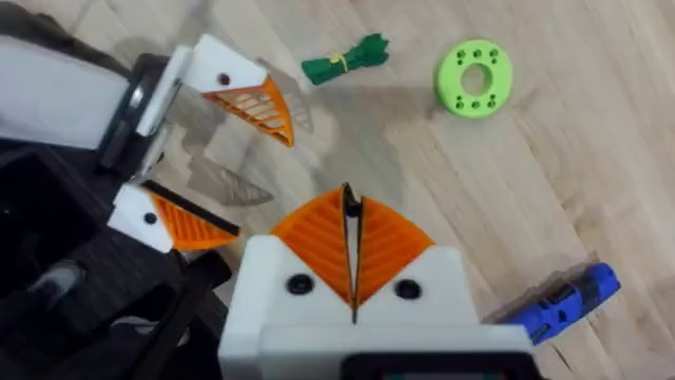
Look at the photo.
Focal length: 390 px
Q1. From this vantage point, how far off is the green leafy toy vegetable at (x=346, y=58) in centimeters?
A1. 43.5 cm.

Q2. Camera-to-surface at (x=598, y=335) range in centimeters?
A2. 56.0 cm.

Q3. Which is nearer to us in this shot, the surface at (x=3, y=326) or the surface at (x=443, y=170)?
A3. The surface at (x=443, y=170).

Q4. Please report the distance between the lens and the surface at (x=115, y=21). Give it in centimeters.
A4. 43.6 cm.

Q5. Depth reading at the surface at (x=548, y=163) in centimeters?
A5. 49.6 cm.

